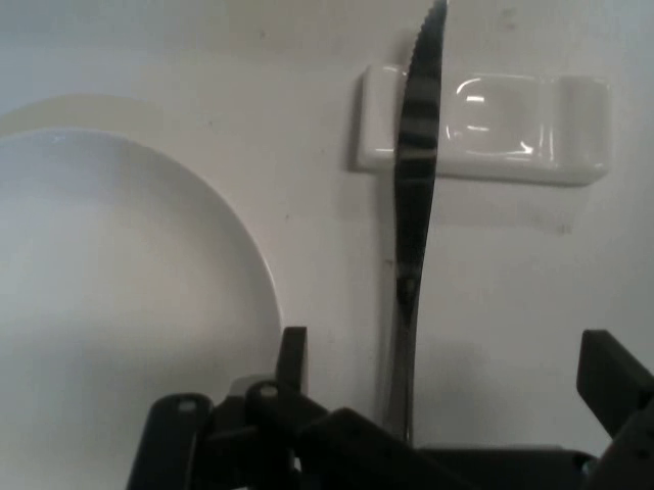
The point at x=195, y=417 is 6 inches above the table.
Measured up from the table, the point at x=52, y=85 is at 0 inches.
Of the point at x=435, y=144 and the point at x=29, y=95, the point at x=435, y=144 is higher.
